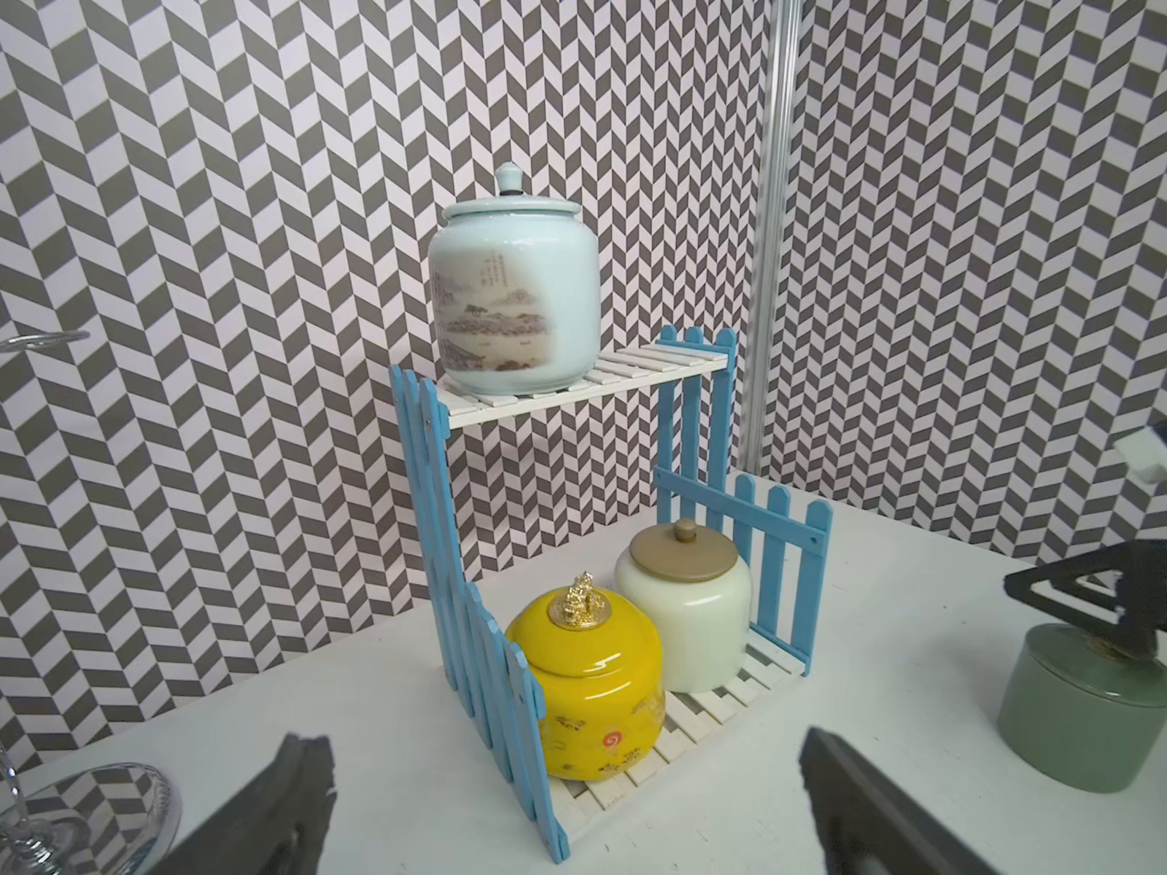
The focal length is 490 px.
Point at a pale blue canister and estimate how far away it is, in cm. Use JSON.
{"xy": [510, 294], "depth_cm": 31.3}
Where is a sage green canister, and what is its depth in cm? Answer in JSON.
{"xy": [1089, 714], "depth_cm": 34.0}
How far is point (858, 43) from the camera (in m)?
0.692
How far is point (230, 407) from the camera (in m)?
0.466
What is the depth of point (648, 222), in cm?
70.5
